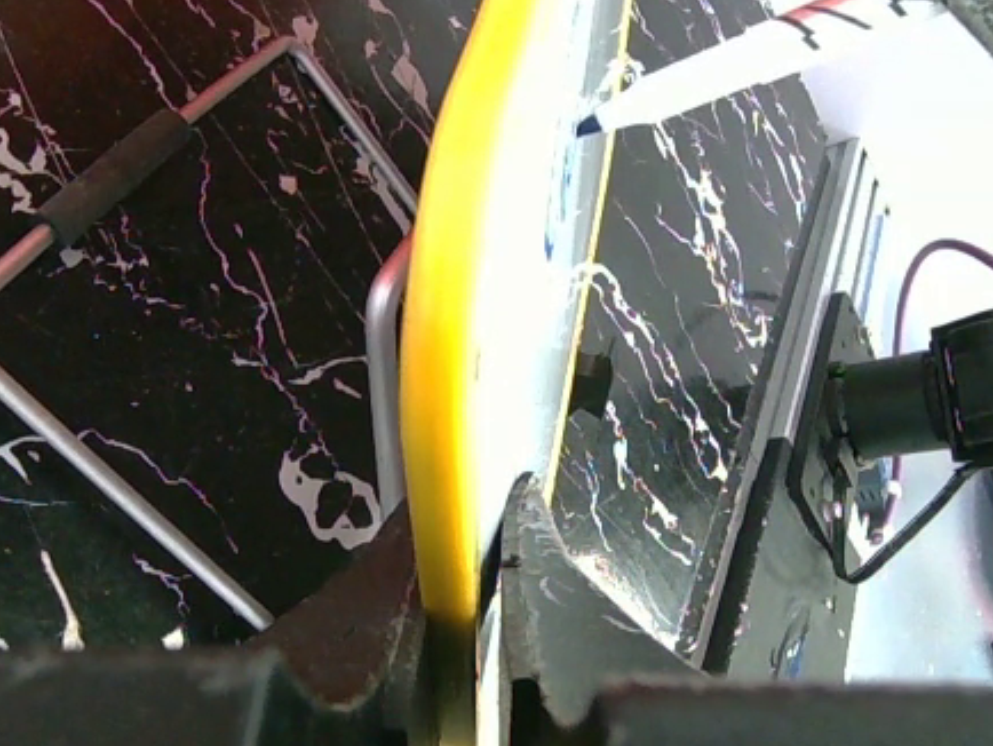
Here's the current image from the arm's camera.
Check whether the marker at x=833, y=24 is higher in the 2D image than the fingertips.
Yes.
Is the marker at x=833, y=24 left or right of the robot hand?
Looks like right.
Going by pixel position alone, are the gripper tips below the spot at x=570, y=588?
No.
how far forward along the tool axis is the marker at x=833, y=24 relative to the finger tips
6.2 centimetres forward.
